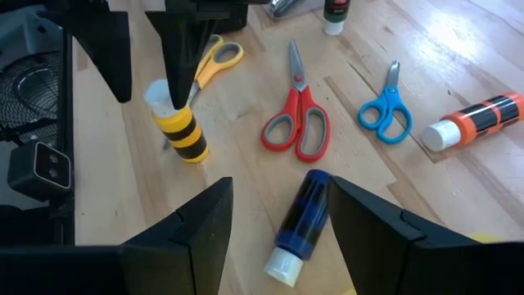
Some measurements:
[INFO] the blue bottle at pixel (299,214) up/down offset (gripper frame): 78 mm down
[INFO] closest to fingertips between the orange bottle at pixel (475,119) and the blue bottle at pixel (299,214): the blue bottle
